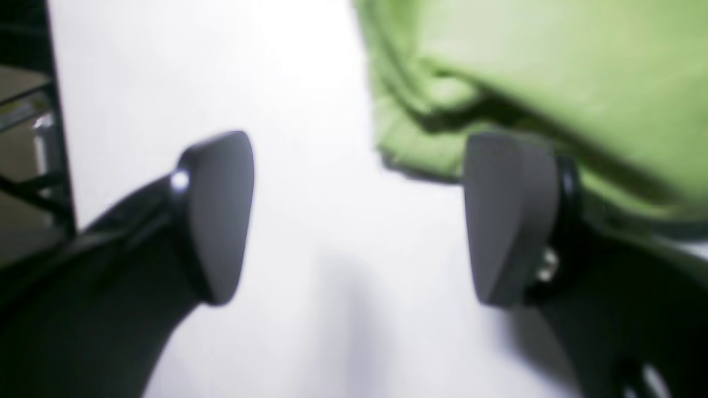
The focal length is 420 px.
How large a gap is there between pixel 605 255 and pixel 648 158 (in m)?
0.061

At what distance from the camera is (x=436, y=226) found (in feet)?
0.508

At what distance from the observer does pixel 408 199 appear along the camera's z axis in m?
0.160

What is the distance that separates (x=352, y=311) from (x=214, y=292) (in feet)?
0.312

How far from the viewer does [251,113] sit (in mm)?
198

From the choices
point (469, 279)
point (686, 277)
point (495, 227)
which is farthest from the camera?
point (469, 279)

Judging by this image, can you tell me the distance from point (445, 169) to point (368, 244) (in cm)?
4.4

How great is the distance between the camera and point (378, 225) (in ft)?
0.547

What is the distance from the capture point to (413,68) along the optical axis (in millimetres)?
146

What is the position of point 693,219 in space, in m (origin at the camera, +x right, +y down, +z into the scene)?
(0.097, 0.006, 0.115)

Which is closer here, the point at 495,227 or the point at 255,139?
the point at 495,227

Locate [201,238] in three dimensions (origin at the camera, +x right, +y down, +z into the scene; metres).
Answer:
(-0.030, 0.008, 0.083)

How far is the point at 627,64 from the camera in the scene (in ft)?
0.375

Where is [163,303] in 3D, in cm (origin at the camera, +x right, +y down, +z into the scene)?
(-3.6, 2.0, 8.0)

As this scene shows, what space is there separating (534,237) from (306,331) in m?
0.135

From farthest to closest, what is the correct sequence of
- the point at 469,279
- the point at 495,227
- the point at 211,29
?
the point at 211,29 → the point at 469,279 → the point at 495,227

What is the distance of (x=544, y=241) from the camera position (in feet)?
0.243

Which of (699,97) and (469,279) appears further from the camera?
(469,279)

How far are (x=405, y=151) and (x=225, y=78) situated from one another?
0.105 m

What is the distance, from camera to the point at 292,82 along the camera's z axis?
185mm

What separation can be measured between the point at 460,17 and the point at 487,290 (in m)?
0.097

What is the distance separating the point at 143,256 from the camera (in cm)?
7.4

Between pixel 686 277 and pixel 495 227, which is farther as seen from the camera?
pixel 495 227
